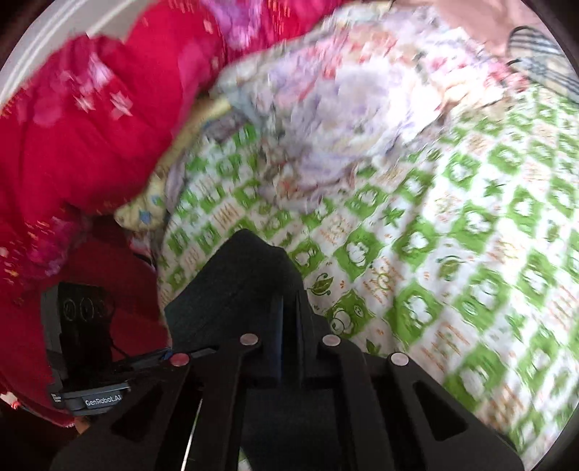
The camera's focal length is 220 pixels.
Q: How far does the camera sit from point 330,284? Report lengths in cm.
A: 20.2
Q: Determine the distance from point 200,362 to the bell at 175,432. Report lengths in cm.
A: Bell not visible
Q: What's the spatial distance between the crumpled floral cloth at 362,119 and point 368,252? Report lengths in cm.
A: 15.4
